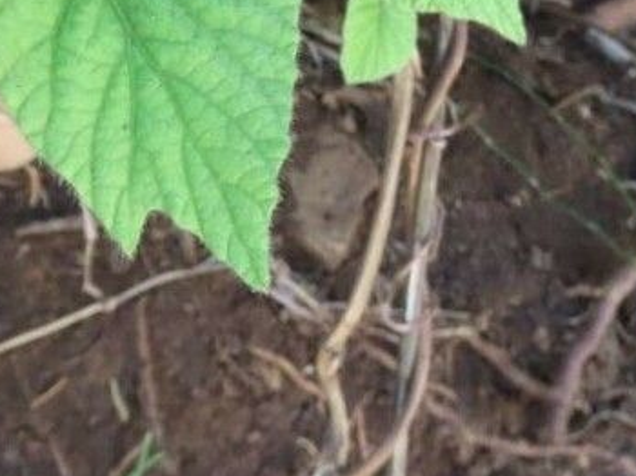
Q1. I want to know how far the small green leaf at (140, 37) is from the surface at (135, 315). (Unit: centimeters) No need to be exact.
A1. 15

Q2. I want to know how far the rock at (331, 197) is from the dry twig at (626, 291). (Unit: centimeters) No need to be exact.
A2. 7

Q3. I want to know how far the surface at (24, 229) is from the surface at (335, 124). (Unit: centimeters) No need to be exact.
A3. 8

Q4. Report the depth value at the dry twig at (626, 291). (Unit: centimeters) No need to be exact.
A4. 54

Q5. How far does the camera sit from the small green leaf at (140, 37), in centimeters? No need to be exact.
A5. 36

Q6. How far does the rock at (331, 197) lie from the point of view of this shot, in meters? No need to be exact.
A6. 0.53

